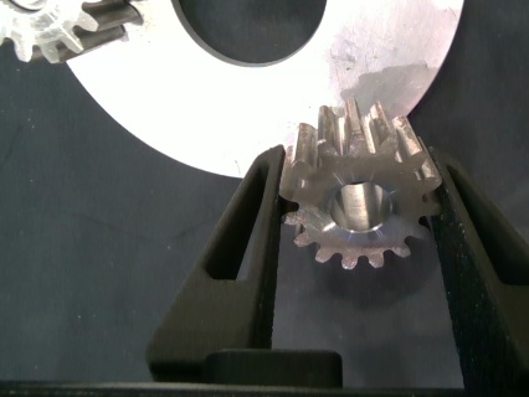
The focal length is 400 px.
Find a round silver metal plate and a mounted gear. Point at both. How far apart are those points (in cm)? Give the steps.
Round silver metal plate: pixel (371, 56), depth ≈ 13.8 cm
Mounted gear: pixel (360, 175), depth ≈ 10.0 cm
Offset across the image ≈ 4.1 cm
Depth offset = 13.8 - 10.0 = 3.8 cm
Total distance = √(offset across the image² + depth offset²) = √(4.1² + 3.8²) = 5.6 cm
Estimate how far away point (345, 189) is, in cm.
10.9
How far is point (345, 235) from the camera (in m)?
0.11
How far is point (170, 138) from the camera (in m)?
0.15
